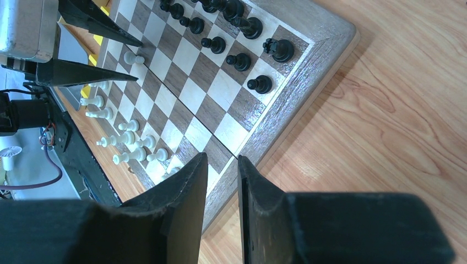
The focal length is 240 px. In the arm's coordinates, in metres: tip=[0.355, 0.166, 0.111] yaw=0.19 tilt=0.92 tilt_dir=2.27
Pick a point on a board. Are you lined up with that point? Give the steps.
Board: at (191, 104)
Spot straight below the gripper: (268, 143)
Error right in the picture ≈ -0.090 m
Error up in the picture ≈ 0.035 m
Picture right, in the arm's axes = (cos(yaw), sin(yaw)) = (cos(0.19), sin(0.19)) = (0.982, 0.189)
Picture up, in the arm's axes = (-sin(yaw), cos(yaw)) = (-0.189, 0.982)
Move = error right × picture right + error up × picture up = -0.090 × (0.982, 0.189) + 0.035 × (-0.189, 0.982) = (-0.095, 0.017) m
Goal = tip + move = (0.355, 0.166) + (-0.095, 0.017) = (0.260, 0.183) m
Length of the move = √((-0.095)² + 0.017²) = 0.097 m
Lined up (within 0.02 m)? 0.097 ≥ 0.02, so no
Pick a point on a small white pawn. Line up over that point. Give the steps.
Small white pawn: at (131, 59)
Spot straight below the gripper: (268, 143)
Error right in the picture ≈ -0.187 m
Error up in the picture ≈ 0.092 m
Picture right, in the arm's axes = (cos(yaw), sin(yaw)) = (cos(0.19), sin(0.19)) = (0.982, 0.189)
Picture up, in the arm's axes = (-sin(yaw), cos(yaw)) = (-0.189, 0.982)
Move = error right × picture right + error up × picture up = -0.187 × (0.982, 0.189) + 0.092 × (-0.189, 0.982) = (-0.201, 0.055) m
Goal = tip + move = (0.355, 0.166) + (-0.201, 0.055) = (0.154, 0.221) m
Length of the move = √((-0.201)² + 0.055²) = 0.208 m
Lined up already (within 0.02 m)? 0.208 ≥ 0.02, so no
